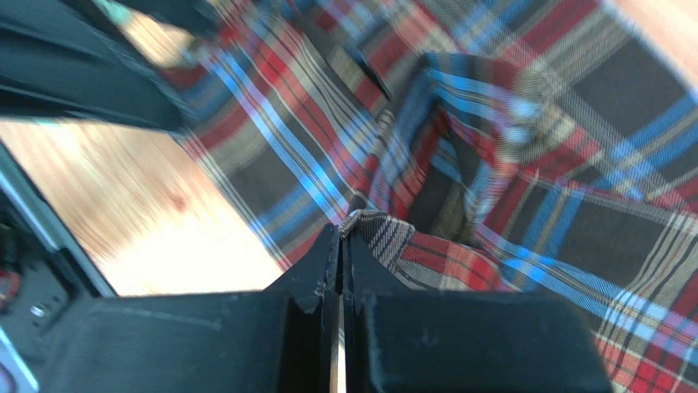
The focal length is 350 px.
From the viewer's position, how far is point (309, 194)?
26.0 centimetres

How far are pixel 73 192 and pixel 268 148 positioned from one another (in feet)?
0.741

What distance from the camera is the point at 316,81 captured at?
9.61 inches

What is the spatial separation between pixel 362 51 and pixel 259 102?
8.8cm

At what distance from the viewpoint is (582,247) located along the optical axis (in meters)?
0.204

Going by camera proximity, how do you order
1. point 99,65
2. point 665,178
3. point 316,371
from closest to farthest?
point 316,371 < point 99,65 < point 665,178

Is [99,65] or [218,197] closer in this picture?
[99,65]

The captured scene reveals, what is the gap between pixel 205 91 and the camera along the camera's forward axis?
0.279 meters

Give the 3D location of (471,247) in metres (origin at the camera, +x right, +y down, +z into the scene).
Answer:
(0.079, 0.033, 0.220)

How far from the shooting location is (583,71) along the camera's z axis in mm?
204

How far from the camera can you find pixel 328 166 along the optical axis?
251 millimetres

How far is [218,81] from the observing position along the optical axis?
276mm

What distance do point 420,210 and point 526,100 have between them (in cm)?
8.8

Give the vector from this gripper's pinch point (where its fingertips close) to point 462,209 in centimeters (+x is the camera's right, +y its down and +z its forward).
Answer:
(7.6, -0.8, 7.5)

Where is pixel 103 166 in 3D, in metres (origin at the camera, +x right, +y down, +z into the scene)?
(-0.229, -0.027, 0.331)

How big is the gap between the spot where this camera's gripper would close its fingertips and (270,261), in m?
0.155

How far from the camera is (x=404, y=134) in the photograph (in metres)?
0.212

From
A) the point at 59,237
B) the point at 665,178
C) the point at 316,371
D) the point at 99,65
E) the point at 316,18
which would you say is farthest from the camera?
the point at 59,237

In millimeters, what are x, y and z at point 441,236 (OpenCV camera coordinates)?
(62, 26, 225)

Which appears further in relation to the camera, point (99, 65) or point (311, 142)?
point (311, 142)

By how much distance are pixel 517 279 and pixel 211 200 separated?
240 millimetres

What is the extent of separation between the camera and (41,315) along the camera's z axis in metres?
0.347

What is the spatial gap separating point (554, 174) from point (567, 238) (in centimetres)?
3.9

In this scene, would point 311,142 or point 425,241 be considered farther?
point 311,142

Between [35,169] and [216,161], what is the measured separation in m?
0.233

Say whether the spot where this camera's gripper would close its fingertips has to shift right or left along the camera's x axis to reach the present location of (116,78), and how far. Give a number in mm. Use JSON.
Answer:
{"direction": "left", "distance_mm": 71}

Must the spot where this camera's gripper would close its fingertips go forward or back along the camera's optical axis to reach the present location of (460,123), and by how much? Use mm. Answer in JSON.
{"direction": "forward", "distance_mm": 64}
